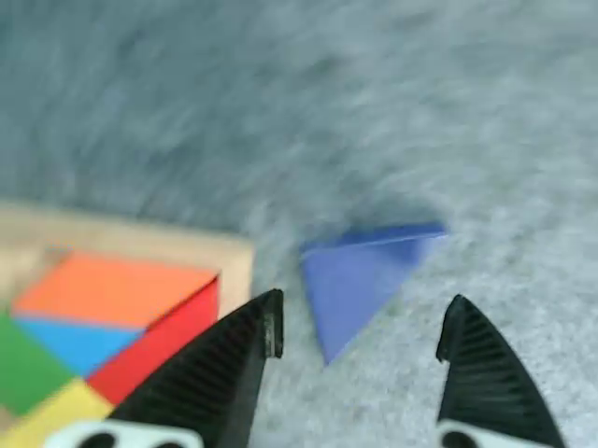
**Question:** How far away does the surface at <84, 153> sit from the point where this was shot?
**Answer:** 135 millimeters

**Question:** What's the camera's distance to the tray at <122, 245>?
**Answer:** 139 millimeters

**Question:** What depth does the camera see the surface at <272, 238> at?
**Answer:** 145 millimeters

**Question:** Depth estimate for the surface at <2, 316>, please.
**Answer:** 149 millimeters

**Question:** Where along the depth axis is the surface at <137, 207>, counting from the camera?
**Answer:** 142 millimeters

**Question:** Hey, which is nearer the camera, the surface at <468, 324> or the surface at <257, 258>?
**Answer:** the surface at <468, 324>

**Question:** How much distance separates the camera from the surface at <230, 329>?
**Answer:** 104 millimeters

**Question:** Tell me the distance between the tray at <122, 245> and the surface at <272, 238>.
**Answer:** 49 millimeters

